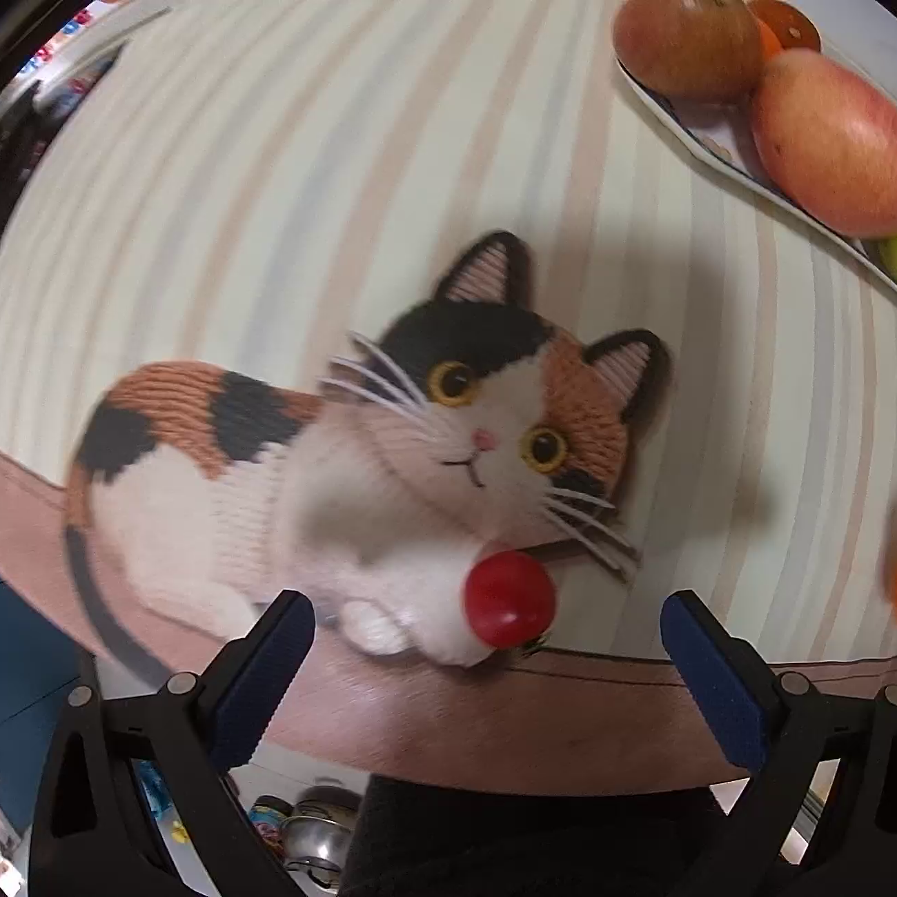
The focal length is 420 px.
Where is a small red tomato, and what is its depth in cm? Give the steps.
Pixel: (508, 599)
Edges: (465, 617), (553, 581)
Apparent size = sqrt((553 - 465)^2 + (617 - 581)^2) = 95 px
Actual size: about 3.0 cm
Depth = focal length * actual size / apparent size = 420 * 3.0 / 95 = 13.3 cm
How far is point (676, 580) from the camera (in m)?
0.15
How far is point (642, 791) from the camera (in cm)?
15.3
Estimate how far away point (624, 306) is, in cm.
14.8
